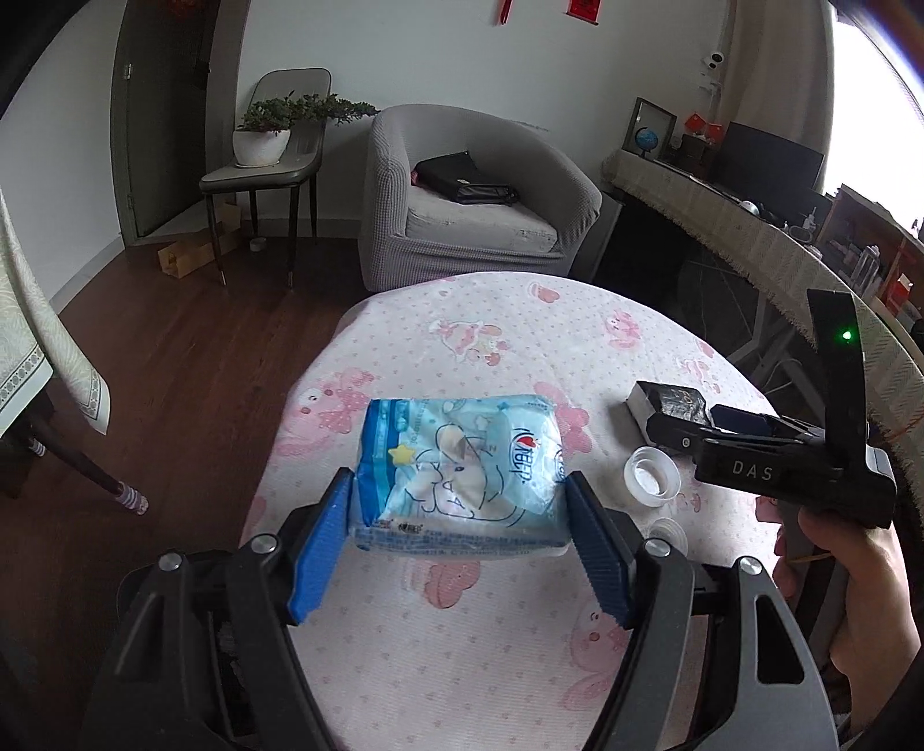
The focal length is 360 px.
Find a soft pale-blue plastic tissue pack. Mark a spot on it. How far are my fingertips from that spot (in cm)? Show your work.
Where the fingertips would meet: pixel (458, 475), depth ≈ 13.1 cm
Soft pale-blue plastic tissue pack: pixel (459, 476), depth ≈ 10.9 cm
Ahead = object depth - fingertip depth = 10.9 - 13.1 = -2.2 cm
Right of the fingertips ≈ 0.1 cm
Down from the fingertips ≈ -0.5 cm
Total distance = √(ahead² + right² + down²) = √((-2.2)² + 0.1² + (-0.5)²) = 2.3 cm
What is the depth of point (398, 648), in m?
0.11
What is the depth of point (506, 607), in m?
0.14
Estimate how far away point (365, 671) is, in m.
0.10
